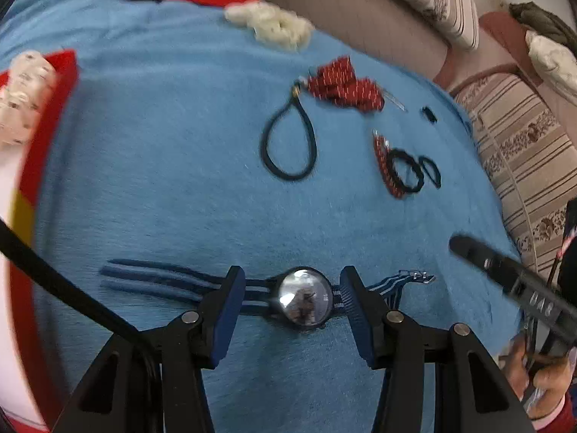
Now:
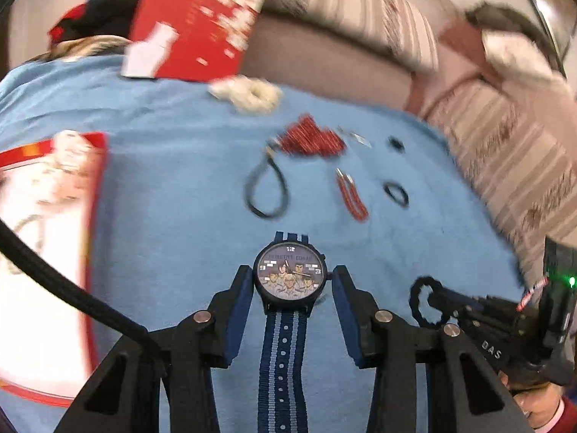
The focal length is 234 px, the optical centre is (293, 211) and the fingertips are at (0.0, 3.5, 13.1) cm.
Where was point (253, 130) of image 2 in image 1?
[275, 62]
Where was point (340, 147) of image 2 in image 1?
[378, 103]
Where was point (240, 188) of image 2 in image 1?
[254, 135]
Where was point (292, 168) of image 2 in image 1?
[322, 118]
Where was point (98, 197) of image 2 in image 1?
[51, 139]
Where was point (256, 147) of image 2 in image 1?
[279, 84]
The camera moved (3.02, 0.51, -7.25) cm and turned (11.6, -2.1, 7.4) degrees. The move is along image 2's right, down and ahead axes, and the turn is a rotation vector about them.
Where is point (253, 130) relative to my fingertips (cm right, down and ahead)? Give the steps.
Same point in image 1: (275, 62)
Lens distortion: too large to triangulate
Depth by eye ≈ 33.1 cm
Right of the camera ≈ -6.1 cm
Down from the camera ≈ -12.2 cm
From the fingertips = (right, down, depth) - fingertips = (-6.1, -12.2, 33.1) - (0.0, 3.5, 13.1) = (-6.1, -15.7, 20.0) cm
Would the fingertips close on that exact spot? no
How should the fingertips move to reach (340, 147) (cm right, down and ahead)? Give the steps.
Same point in image 1: (378, 103)
Lens distortion: too large to triangulate
Depth by eye ≈ 34.8 cm
Right of the camera ≈ 7.3 cm
Down from the camera ≈ -10.0 cm
From the fingertips = (right, down, depth) - fingertips = (7.3, -10.0, 34.8) - (0.0, 3.5, 13.1) = (7.3, -13.5, 21.7) cm
Would the fingertips close on that exact spot? no
